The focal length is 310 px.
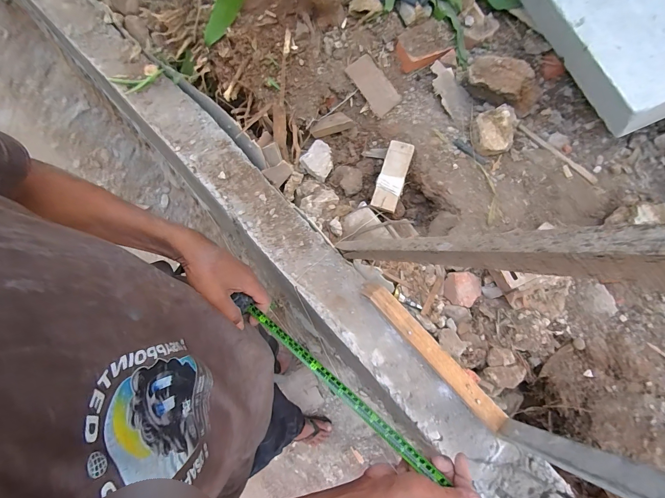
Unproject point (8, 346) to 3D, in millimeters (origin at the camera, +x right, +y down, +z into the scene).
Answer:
(-165, 49, 157)

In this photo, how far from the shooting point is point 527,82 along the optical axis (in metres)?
0.679

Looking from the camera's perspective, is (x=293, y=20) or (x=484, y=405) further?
(x=293, y=20)

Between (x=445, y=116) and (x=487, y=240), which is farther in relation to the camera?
(x=445, y=116)

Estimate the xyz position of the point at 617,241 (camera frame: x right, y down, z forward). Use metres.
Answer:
(0.187, -0.005, 0.198)

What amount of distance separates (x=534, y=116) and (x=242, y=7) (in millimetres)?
734

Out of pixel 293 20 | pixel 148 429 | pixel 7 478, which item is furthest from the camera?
pixel 293 20

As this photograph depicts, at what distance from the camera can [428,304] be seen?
26.60 inches

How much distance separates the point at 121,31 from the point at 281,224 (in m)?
0.760

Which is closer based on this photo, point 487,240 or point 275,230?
point 487,240

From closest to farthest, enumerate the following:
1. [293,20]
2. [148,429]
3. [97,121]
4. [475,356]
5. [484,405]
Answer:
[148,429], [484,405], [475,356], [293,20], [97,121]

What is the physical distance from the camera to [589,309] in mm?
625

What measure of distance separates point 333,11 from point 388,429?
0.873 metres

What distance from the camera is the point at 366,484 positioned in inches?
14.61

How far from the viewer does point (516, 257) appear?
0.877ft

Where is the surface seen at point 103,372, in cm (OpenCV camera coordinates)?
(-14.4, 7.8, 19.3)

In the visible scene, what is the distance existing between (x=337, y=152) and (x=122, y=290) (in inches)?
26.38

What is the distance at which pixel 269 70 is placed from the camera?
747 mm

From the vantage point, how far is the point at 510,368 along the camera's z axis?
2.051 feet

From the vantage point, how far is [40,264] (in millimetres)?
191

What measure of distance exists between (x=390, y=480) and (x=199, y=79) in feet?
3.213

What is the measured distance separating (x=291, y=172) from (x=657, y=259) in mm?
743

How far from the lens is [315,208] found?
0.765 m
